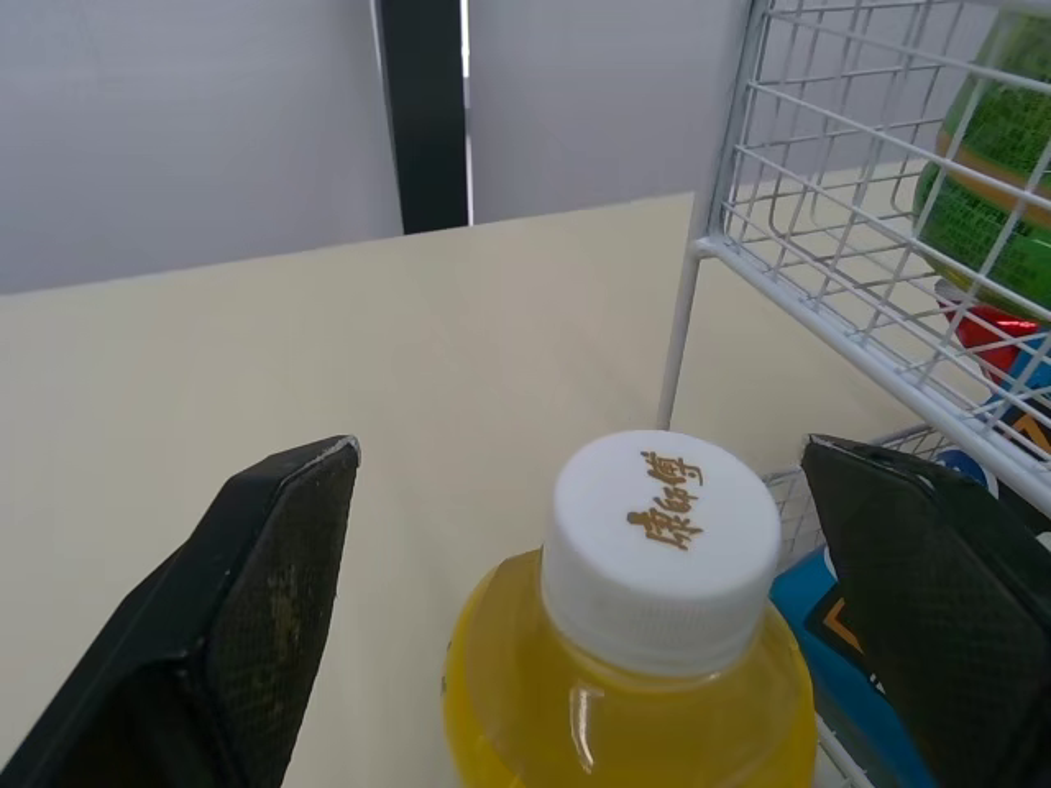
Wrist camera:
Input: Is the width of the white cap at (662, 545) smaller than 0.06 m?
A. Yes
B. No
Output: A
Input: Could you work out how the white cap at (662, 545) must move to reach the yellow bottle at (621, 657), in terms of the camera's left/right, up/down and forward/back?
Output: 0.005 m left, 0.014 m down, 0.003 m forward.
